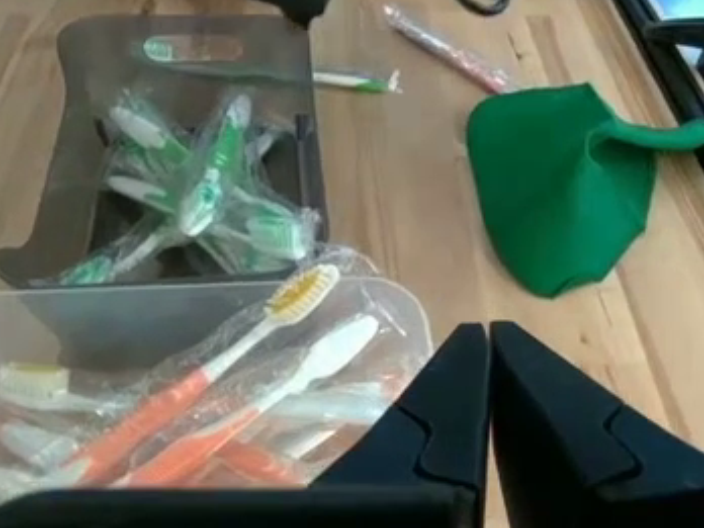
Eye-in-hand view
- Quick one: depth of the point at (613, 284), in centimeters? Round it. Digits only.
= 38
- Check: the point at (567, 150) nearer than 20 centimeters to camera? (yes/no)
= No.
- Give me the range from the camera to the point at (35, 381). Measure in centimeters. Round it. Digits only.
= 30
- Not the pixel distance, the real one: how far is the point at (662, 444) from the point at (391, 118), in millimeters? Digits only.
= 426
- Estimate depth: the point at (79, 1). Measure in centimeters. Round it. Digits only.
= 54
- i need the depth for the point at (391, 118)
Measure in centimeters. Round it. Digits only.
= 47
